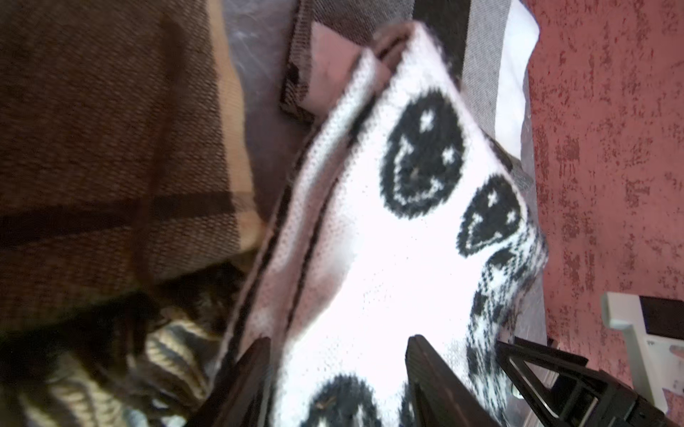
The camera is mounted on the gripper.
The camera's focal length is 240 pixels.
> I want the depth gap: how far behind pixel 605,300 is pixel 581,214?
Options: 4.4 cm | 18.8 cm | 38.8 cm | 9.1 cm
18.8 cm
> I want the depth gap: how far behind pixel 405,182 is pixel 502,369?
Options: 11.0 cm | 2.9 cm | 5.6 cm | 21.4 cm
11.0 cm
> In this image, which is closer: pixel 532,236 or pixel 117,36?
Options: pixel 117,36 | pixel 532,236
pixel 117,36
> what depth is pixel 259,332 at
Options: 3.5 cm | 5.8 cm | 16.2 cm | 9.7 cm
9.7 cm
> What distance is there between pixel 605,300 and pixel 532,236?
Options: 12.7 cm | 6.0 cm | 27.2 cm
12.7 cm
